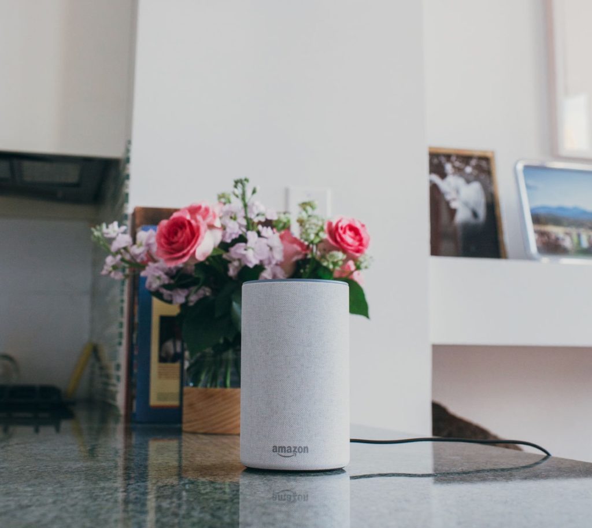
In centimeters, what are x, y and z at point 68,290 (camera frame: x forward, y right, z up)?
(217, -66, -8)

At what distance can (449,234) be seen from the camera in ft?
6.31

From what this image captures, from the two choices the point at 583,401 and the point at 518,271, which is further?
the point at 583,401

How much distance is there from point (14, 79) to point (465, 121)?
46.4 inches

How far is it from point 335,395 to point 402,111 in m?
1.06

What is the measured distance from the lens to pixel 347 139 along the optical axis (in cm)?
156

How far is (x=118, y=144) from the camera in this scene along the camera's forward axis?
5.23ft

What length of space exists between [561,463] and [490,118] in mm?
1470

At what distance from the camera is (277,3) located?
1.55 m

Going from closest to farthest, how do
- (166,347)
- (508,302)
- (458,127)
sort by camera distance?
(166,347) → (508,302) → (458,127)

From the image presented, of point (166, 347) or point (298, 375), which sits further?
point (166, 347)

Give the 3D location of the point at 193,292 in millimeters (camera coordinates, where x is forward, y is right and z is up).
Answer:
(1117, -153, -43)

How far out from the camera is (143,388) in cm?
136

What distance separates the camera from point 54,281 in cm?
217

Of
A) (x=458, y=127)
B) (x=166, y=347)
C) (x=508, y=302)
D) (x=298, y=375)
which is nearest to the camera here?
(x=298, y=375)

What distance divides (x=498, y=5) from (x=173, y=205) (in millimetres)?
1222

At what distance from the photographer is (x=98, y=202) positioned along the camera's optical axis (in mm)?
2152

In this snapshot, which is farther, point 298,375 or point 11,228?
point 11,228

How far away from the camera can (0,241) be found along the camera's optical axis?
7.02 ft

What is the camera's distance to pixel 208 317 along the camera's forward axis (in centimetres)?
109

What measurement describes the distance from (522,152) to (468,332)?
667 mm

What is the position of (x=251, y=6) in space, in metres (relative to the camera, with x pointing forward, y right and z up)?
(1.53, -0.09, 0.53)

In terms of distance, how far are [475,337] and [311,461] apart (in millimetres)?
1102
